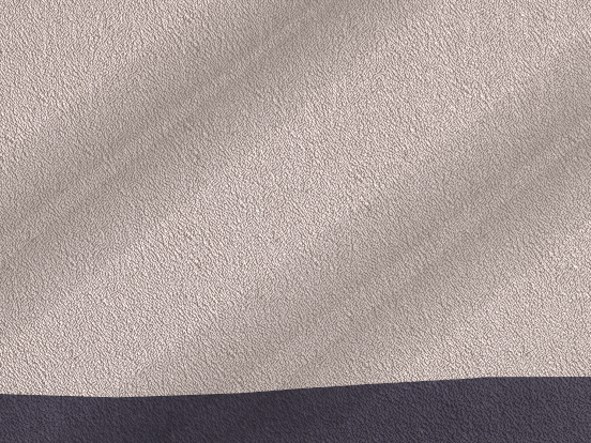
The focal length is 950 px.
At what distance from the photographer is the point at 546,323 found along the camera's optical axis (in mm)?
901

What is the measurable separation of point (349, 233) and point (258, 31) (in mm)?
211

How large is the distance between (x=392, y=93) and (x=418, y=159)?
0.07m

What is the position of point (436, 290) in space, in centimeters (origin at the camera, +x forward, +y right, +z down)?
(90, 13, 7)

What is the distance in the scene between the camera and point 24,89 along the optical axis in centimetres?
91

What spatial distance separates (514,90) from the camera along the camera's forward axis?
913 mm

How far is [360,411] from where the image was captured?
0.89 metres

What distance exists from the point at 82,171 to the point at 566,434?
20.4 inches

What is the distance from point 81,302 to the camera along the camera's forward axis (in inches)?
35.3

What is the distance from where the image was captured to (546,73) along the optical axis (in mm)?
915

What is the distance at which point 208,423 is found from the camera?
2.90ft

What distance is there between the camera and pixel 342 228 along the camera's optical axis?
904 mm

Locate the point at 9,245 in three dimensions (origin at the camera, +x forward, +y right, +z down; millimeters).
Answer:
(897, -272, 23)

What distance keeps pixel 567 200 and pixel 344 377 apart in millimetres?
271

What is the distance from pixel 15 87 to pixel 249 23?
23cm

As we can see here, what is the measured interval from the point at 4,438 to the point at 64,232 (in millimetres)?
201

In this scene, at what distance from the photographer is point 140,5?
912 mm

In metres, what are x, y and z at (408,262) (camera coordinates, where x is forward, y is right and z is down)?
(0.90, 0.11, 0.04)
